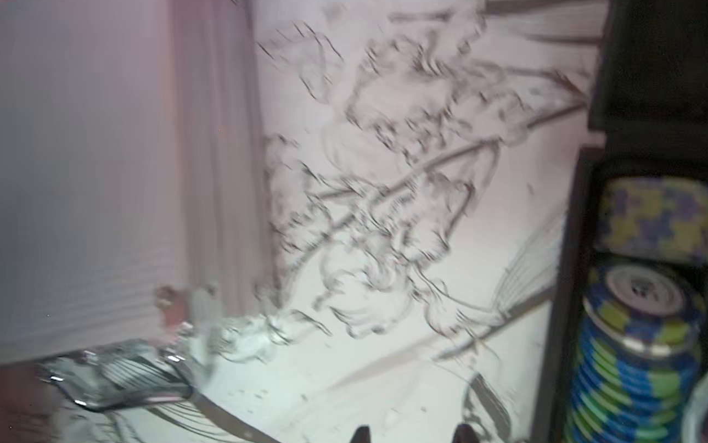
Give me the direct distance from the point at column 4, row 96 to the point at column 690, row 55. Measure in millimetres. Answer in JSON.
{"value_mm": 349}
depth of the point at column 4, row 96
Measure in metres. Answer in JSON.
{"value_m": 0.256}
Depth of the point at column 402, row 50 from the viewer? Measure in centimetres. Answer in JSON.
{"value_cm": 21.8}
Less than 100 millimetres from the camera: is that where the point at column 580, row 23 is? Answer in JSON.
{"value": false}
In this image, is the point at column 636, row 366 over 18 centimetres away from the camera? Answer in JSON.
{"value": false}
